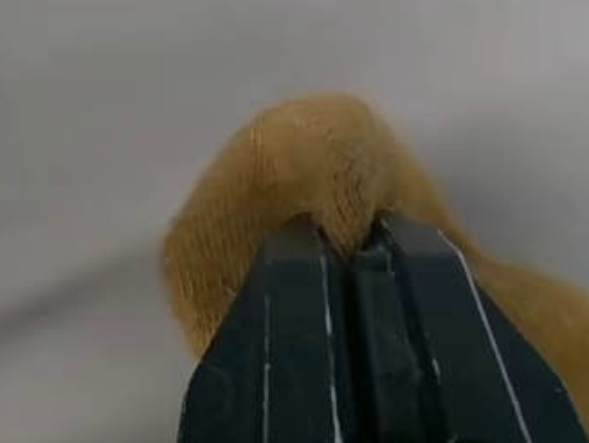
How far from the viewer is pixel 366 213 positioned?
0.089 meters

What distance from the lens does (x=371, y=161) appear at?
95mm

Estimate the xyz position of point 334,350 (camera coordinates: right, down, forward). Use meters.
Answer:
(0.004, 0.012, 0.066)

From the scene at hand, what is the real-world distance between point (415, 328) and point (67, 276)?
9.6cm

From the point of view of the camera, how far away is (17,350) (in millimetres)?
137

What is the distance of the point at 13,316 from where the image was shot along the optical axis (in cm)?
14.1

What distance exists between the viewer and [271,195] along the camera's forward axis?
98 millimetres

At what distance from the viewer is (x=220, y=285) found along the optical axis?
102mm

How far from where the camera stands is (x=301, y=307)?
7.0 centimetres

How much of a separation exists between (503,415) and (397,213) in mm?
35

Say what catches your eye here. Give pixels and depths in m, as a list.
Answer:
- sock [305,162]: 0.097 m

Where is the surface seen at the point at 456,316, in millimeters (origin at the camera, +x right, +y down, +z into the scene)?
(15, 9, 69)

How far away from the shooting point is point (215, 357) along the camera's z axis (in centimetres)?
6.6

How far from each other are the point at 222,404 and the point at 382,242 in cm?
3.0

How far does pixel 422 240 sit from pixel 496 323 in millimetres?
15
